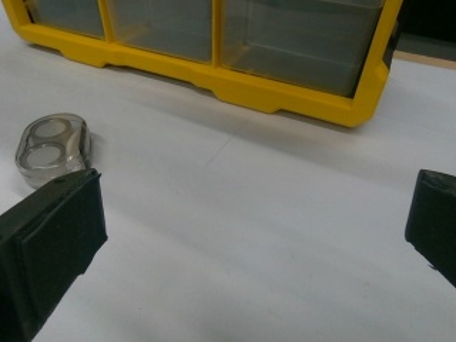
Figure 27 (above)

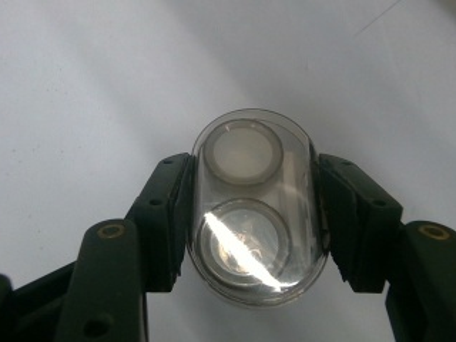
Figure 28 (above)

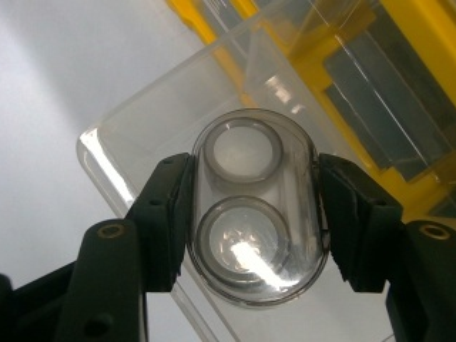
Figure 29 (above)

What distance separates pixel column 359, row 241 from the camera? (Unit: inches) 3
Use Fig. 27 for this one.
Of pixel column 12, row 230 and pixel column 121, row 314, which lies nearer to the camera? pixel column 12, row 230
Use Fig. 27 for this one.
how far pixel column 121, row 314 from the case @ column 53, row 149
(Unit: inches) 5
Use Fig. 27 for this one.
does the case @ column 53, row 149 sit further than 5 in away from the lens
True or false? true
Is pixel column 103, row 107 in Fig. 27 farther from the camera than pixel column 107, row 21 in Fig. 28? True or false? true
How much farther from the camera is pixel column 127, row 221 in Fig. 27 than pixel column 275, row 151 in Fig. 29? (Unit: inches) 3
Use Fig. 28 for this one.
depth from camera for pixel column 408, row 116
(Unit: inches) 5
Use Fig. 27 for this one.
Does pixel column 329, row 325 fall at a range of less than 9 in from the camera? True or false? true
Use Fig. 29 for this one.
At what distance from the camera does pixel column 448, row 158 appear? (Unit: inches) 7
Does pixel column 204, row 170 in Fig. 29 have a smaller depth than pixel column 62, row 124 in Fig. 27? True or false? true
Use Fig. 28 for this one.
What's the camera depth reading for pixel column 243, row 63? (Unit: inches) 6
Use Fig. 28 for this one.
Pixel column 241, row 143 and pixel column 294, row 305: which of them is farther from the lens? pixel column 294, row 305
